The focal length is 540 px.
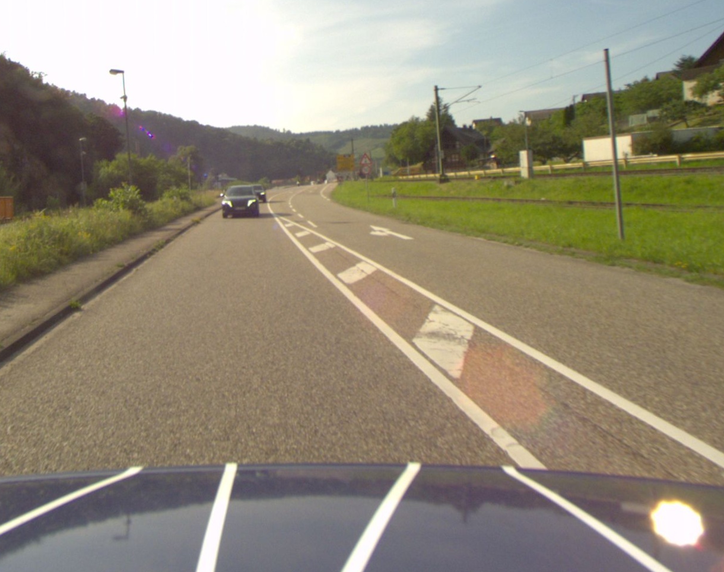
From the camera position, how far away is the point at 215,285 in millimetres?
9268

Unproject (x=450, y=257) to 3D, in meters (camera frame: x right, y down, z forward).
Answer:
(1.73, -0.68, 12.62)

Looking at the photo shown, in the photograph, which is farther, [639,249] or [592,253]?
[592,253]

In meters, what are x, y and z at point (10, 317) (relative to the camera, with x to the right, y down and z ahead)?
(-4.57, 0.48, 6.37)

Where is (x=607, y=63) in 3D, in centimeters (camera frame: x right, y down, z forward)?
(435, -415, 1077)

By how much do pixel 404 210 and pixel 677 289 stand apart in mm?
17641

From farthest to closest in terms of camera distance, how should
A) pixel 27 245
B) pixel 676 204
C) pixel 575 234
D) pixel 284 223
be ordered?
pixel 284 223 → pixel 676 204 → pixel 575 234 → pixel 27 245

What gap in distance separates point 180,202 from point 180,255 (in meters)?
20.3

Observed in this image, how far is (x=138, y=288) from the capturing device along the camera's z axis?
28.6 feet

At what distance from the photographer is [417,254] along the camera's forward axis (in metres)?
13.0

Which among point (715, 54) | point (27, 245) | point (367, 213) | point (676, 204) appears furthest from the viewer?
point (715, 54)

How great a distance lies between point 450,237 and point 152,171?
190 ft

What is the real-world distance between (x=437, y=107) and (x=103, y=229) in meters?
34.9

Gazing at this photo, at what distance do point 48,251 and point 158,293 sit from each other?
3.77 m

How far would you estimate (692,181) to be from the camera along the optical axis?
2204cm

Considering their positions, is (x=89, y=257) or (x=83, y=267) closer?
(x=83, y=267)

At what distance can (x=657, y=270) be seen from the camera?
9.65 meters

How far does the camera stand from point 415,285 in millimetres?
9486

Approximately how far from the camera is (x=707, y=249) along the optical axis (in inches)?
449

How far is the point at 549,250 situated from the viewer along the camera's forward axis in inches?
492

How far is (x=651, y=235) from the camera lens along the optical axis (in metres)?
13.0

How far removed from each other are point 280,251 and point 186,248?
2749 millimetres

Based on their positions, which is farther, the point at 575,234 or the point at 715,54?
the point at 715,54
